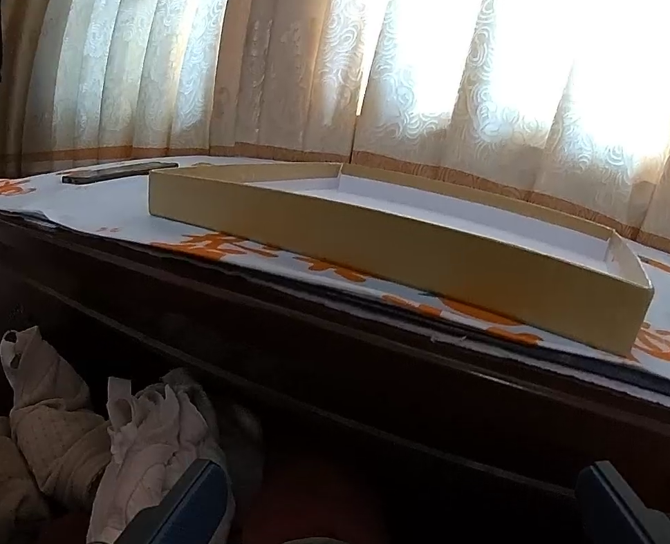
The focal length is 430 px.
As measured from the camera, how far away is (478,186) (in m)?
0.642

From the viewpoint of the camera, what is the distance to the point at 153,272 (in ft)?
0.576

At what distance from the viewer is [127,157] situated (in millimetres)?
885

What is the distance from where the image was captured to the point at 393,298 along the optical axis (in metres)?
0.143

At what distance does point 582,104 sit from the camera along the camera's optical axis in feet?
1.700

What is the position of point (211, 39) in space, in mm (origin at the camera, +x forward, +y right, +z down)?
(756, -267, -486)

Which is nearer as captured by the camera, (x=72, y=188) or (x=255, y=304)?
(x=255, y=304)

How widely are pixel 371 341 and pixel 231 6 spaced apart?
0.839 metres

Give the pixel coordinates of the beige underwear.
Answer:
(55,439)

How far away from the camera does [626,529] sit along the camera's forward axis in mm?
62

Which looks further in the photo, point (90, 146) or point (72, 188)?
point (90, 146)

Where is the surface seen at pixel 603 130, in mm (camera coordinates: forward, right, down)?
(516, 386, -232)

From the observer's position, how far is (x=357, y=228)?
182 millimetres

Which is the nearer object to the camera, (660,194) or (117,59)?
(660,194)

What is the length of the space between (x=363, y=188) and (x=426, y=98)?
11.70 inches

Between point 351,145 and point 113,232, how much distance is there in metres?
0.568

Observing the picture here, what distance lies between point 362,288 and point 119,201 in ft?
0.843

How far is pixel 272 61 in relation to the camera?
71.9 cm
